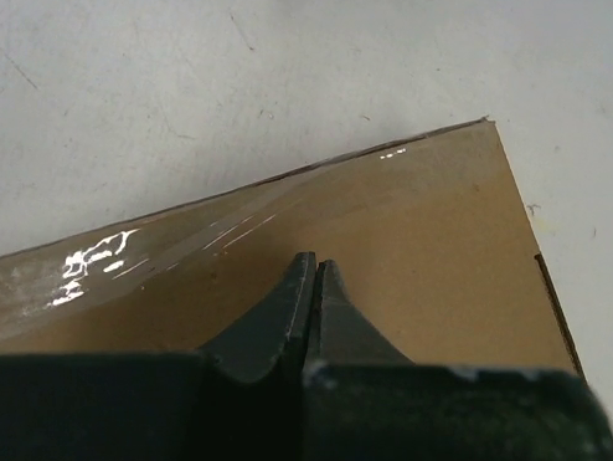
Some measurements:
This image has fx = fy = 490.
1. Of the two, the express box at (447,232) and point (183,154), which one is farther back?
point (183,154)
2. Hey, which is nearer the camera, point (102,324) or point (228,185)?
point (102,324)
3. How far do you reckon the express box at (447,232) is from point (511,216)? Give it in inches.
1.3 in
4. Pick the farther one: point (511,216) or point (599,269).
point (599,269)
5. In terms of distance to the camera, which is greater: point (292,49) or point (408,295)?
point (292,49)
